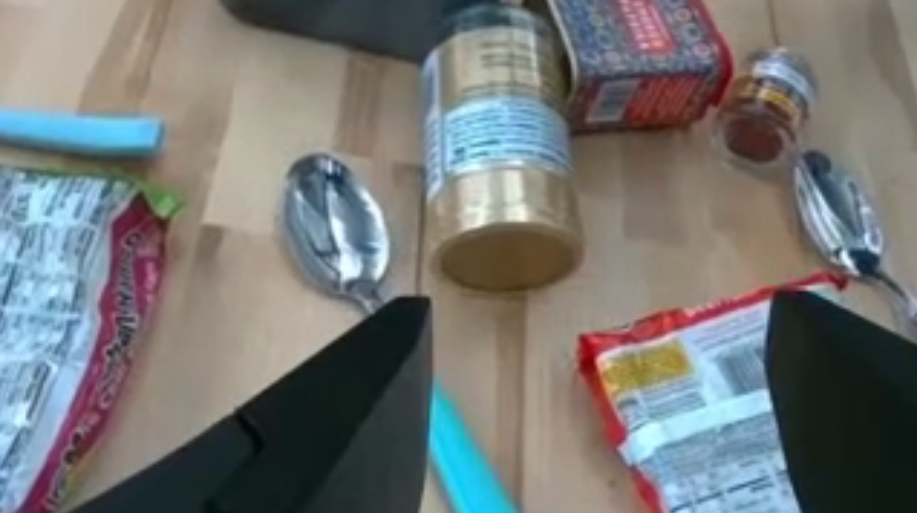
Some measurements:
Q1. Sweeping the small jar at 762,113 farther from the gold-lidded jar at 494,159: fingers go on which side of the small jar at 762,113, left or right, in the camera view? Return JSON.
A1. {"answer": "left"}

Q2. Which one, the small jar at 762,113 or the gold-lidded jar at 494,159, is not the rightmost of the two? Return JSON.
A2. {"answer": "the gold-lidded jar"}

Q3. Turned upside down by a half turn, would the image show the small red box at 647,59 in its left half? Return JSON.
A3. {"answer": "yes"}

